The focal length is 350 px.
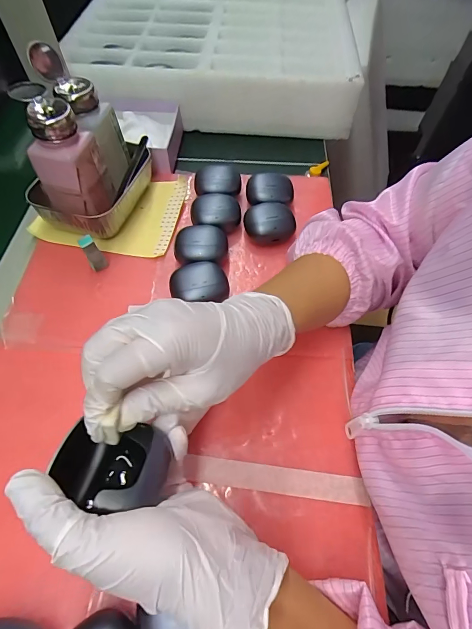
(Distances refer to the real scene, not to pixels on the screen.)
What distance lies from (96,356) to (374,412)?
0.173m

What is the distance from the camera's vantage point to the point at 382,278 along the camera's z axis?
12.04 inches

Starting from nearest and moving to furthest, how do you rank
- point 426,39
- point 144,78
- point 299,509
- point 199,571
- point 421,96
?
1. point 199,571
2. point 299,509
3. point 144,78
4. point 426,39
5. point 421,96

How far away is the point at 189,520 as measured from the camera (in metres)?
0.179

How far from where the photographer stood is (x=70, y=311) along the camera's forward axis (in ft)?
1.183

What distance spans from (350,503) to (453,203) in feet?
0.781

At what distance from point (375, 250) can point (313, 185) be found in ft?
0.678

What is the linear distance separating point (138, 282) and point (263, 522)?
25.5 cm

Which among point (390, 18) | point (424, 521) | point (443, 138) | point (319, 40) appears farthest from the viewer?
point (390, 18)

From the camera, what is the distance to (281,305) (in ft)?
0.834

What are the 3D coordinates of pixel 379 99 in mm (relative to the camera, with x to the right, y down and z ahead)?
(478, -717, 1175)

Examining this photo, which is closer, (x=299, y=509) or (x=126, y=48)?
(x=299, y=509)

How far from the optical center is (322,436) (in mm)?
298

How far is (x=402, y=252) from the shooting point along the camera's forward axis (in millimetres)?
306

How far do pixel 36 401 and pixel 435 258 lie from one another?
0.335 m

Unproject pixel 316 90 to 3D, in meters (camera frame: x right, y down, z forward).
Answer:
(0.109, -0.304, 0.480)

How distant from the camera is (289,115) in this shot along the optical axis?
1.662 ft

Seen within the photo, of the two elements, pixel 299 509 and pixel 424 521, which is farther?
pixel 299 509

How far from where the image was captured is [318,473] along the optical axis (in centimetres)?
28.1

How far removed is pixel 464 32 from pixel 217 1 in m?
0.902

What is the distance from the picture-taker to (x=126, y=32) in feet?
1.735

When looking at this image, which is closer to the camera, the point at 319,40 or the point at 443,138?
the point at 319,40

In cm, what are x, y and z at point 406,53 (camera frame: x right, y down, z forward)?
(50.9, -78.0, 105.6)
